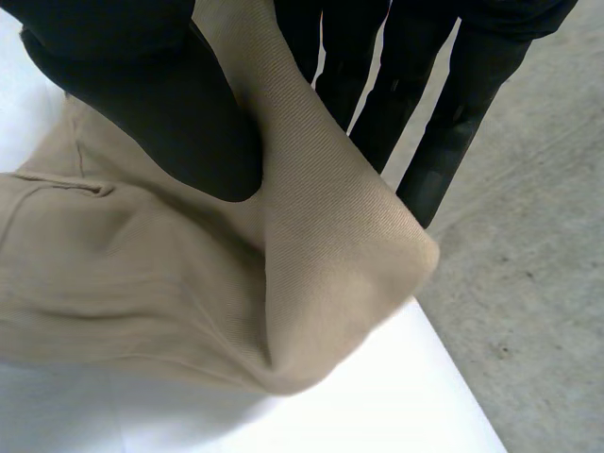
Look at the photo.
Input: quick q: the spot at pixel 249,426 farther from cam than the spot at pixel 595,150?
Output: No.
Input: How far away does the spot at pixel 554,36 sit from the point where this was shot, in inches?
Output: 22.3
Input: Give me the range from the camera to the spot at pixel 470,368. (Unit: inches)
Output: 22.7
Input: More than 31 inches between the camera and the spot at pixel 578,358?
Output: No.
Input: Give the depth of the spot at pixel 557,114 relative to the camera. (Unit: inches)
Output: 21.7
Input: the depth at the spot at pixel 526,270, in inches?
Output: 21.7
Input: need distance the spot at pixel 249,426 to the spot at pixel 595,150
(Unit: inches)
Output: 23.1
